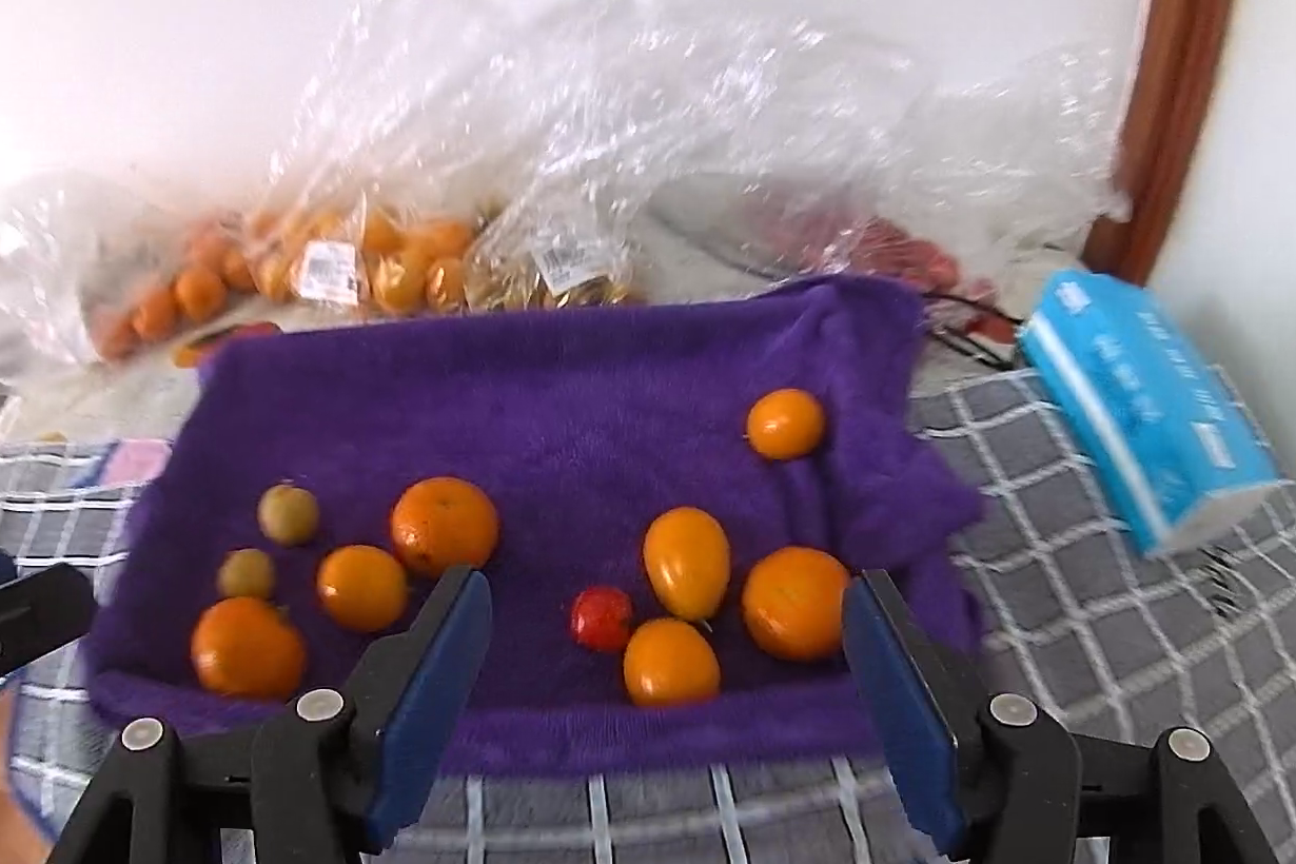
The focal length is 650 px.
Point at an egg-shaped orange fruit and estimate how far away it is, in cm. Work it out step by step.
Location: (685, 563)
Edges: (644, 564), (731, 564)
Apparent span = 731 − 644 = 87 px
Physical span ≈ 3.2 cm
Distance = focal length × physical span / apparent span = 650 × 3.2 / 87 = 23.9 cm
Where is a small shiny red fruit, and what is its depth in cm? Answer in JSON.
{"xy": [603, 617], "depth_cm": 21.7}
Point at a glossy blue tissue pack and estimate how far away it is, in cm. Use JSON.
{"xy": [1151, 412], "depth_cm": 24.4}
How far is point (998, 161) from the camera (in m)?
0.377
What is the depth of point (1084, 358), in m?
0.289
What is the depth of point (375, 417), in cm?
30.5
